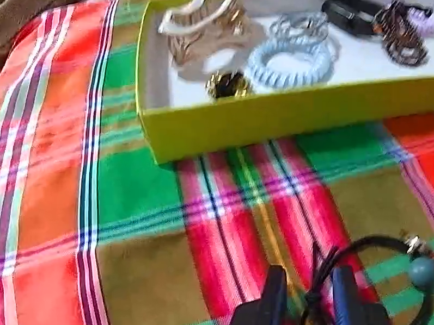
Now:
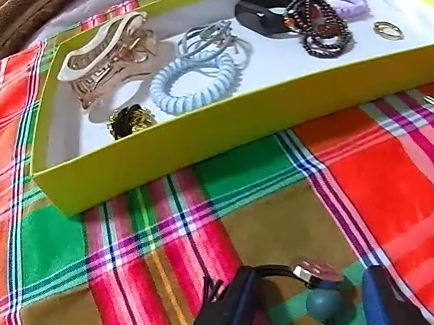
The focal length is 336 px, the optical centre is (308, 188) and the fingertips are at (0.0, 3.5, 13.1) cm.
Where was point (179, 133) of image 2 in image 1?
[281, 106]
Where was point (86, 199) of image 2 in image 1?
[183, 148]
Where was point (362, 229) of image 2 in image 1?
out of view
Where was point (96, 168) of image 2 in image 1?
[200, 121]
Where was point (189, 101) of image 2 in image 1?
[290, 80]
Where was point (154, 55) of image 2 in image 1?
[249, 31]
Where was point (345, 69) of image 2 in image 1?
[426, 79]
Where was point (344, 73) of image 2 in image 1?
[424, 82]
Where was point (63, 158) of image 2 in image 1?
[163, 106]
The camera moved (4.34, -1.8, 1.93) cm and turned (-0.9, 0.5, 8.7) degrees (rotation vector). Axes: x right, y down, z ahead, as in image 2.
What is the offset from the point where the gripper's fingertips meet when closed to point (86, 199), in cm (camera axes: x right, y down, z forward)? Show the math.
Same point in image 1: (183, 148)
Lens distortion: too large to triangulate
Depth ≈ 13.6 cm
Right of the camera ≈ -10.7 cm
Down from the camera ≈ 0.5 cm
Offset = (right, down, depth) − fingertips = (-10.7, 0.5, 13.6) − (0.0, 3.5, 13.1) = (-10.7, -3.0, 0.5) cm
Between the fingers? no
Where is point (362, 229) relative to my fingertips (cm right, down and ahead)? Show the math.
Same point in image 1: out of view, so can't triangulate
Depth ≈ 13.9 cm
Right of the camera = (x − centre x) × depth / focal length = (362 − 308) × 13.9 / 336 = 2.2 cm
Down from the camera = (y − centre y) × depth / focal length = (229 − 188) × 13.9 / 336 = 1.7 cm
Offset = (right, down, depth) − fingertips = (2.2, 1.7, 13.9) − (0.0, 3.5, 13.1) = (2.2, -1.8, 0.8) cm
Between the fingers? maybe
